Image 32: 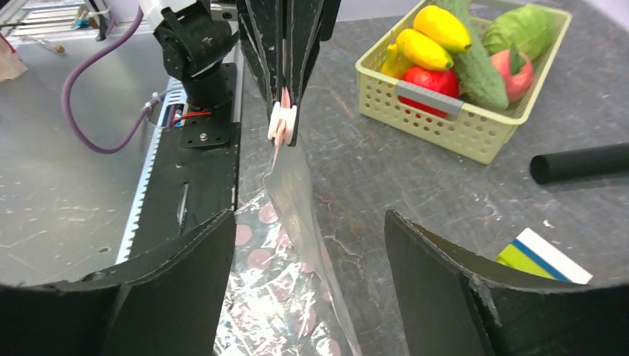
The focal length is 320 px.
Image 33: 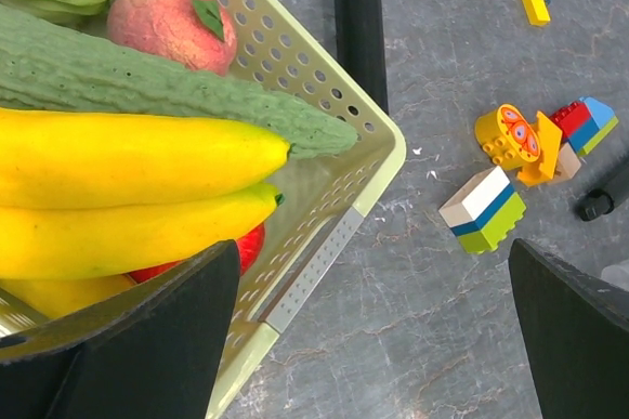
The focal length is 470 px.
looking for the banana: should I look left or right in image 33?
Left.
